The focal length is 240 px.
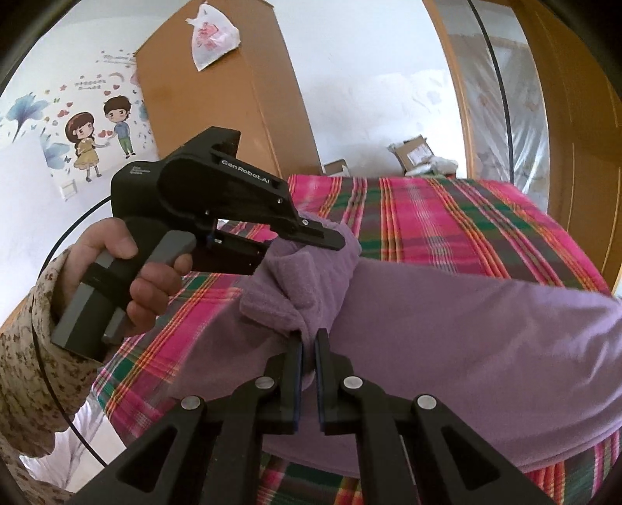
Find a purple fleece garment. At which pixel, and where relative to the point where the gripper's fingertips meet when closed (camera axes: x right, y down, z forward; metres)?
(446, 330), offset (0.107, 0.009, 0.033)

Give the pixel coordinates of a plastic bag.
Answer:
(214,37)

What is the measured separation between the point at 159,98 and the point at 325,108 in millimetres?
1039

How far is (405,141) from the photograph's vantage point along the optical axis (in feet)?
3.909

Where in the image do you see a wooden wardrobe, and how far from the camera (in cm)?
(233, 108), 87.7 cm

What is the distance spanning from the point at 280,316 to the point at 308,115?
61.89 inches

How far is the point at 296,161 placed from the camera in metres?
1.180

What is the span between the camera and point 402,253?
30.0cm

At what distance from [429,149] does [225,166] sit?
1301 millimetres

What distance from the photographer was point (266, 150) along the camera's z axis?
0.969 metres

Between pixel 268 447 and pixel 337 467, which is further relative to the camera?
pixel 268 447

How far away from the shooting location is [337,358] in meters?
0.098

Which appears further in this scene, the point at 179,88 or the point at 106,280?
the point at 179,88

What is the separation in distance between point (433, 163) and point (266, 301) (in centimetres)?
128.0

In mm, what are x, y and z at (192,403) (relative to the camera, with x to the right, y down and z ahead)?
(-39, 43, 64)

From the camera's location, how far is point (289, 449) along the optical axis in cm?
12.5

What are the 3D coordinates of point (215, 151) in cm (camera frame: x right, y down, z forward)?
(-5.9, -7.7, 12.9)

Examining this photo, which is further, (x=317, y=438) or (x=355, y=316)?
(x=355, y=316)

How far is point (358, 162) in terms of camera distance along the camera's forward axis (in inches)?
54.96

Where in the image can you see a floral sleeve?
(23, 349)

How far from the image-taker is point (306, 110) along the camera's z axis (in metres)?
1.279
